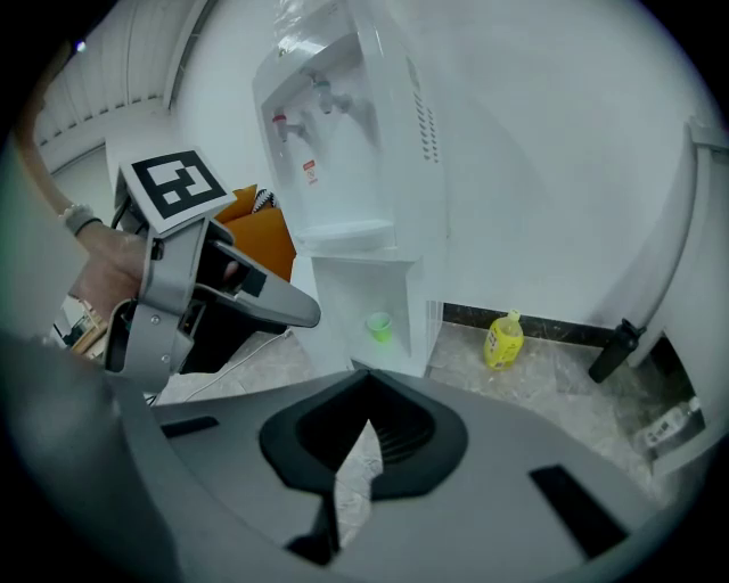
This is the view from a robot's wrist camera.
In this image, the depth of the green cup seen at [381, 329] is roughly 493 mm.
From the lens, the point at [402, 180] is about 196 mm away.
Between the point at [424, 281] and the point at [305, 222], the one that comes first in depth is the point at [424, 281].
The range from the camera to the point at [260, 280] is 107 mm.
The z-distance from the camera to the point at [393, 138] is 169 mm.
The distance from the camera to the point at [252, 319] is 113 mm.
